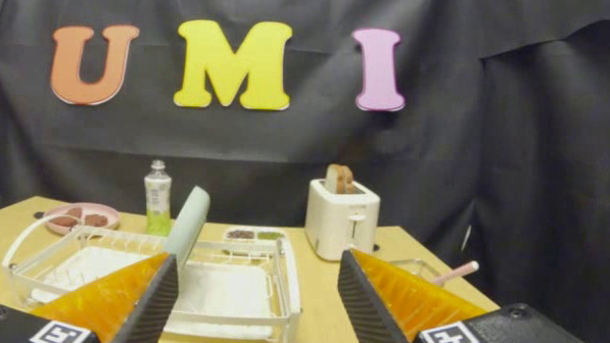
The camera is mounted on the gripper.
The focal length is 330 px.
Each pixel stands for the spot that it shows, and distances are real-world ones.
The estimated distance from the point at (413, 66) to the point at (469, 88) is 9.2 inches.
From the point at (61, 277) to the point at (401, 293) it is 22.1 inches.
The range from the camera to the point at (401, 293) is 4.4 inches.
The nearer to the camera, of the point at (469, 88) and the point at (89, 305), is the point at (89, 305).
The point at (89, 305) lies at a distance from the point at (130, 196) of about 37.6 inches.
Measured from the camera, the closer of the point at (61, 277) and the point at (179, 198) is the point at (61, 277).
